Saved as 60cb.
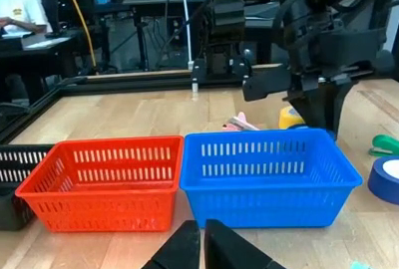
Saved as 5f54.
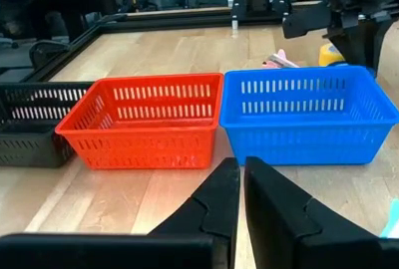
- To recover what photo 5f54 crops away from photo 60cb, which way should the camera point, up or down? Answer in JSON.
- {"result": "up"}
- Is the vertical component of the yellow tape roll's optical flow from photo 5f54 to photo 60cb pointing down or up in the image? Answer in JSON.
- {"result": "down"}
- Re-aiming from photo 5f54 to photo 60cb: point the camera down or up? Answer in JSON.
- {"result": "up"}
